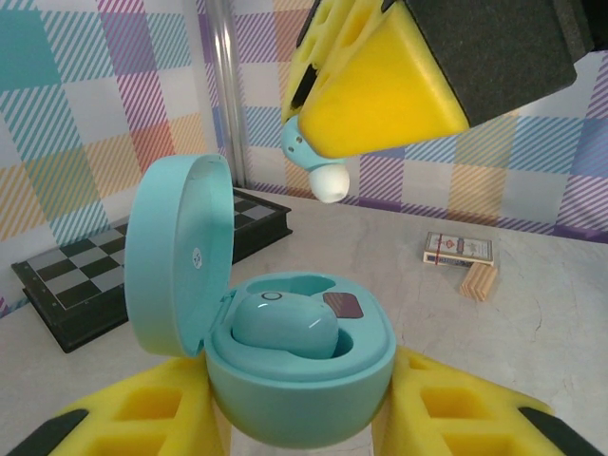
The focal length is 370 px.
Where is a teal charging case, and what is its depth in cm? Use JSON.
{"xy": [286, 399], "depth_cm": 6.0}
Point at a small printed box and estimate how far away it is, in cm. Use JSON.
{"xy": [444, 249], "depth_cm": 51.5}
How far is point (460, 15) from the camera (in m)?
0.08
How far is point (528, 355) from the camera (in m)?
0.36
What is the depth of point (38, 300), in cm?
42.2
